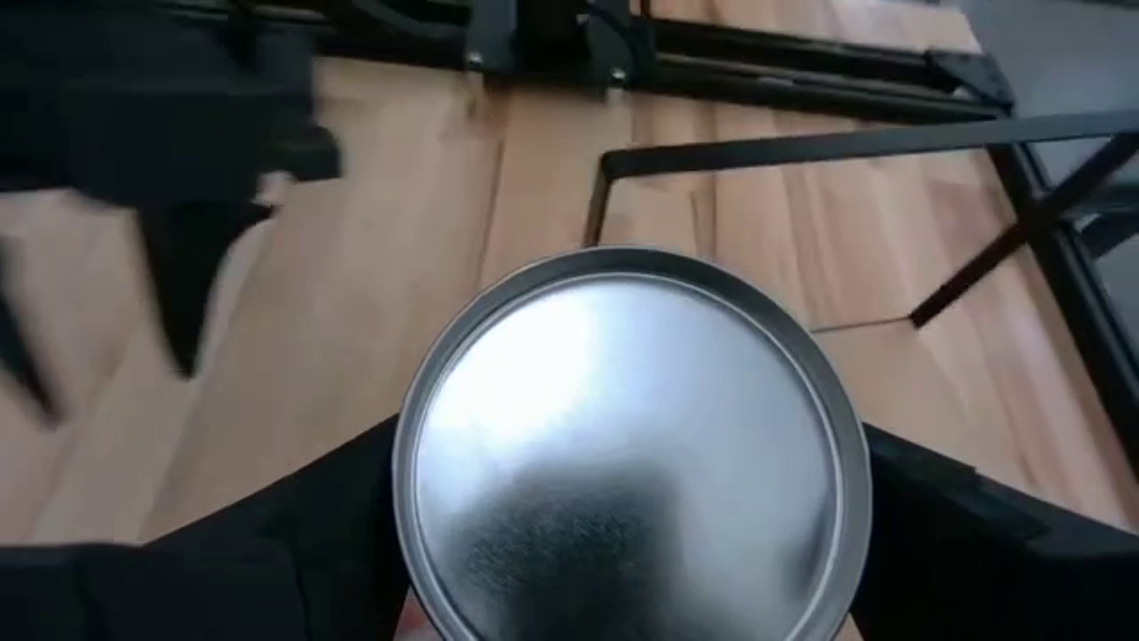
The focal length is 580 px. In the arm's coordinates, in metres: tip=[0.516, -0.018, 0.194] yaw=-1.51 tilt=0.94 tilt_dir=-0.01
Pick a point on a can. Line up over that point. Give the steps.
Can: pixel (630, 469)
Where the gripper would land: (621, 422)
Offset right in the image ≈ -0.003 m
Offset up in the image ≈ -0.015 m
Image right, in the arm's axes = (cos(yaw), sin(yaw)) = (cos(-1.51), sin(-1.51)) = (0.061, -0.998)
Image up, in the arm's axes = (-sin(yaw), cos(yaw)) = (0.998, 0.061)
Move = offset right × image right + offset up × image up = -0.003 × (0.061, -0.998) + (-0.015) × (0.998, 0.061) = (-0.015, 0.002) m
New position = tip + move = (0.516, -0.018) + (-0.015, 0.002) = (0.501, -0.016) m
Length of the move = √((-0.015)² + 0.002²) = 0.015 m
Lined up already (within 0.02 m)? 0.015 < 0.02, so yes
